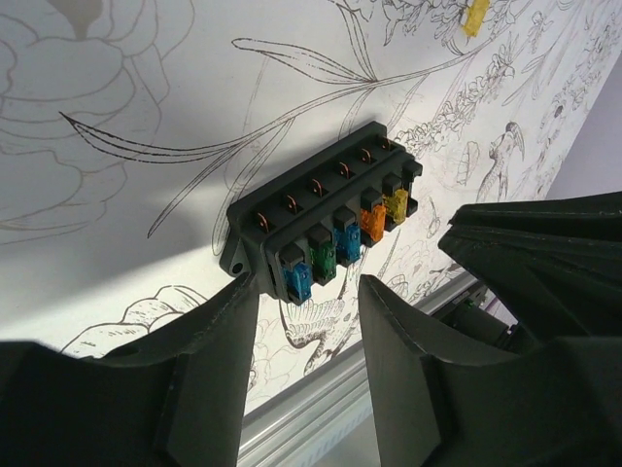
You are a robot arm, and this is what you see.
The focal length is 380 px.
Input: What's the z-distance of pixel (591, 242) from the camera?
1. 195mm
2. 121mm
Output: 2
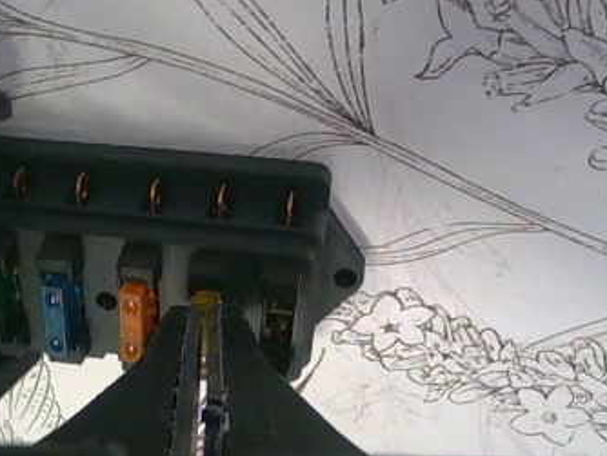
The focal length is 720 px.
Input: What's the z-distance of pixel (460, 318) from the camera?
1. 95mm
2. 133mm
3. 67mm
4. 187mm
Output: 4
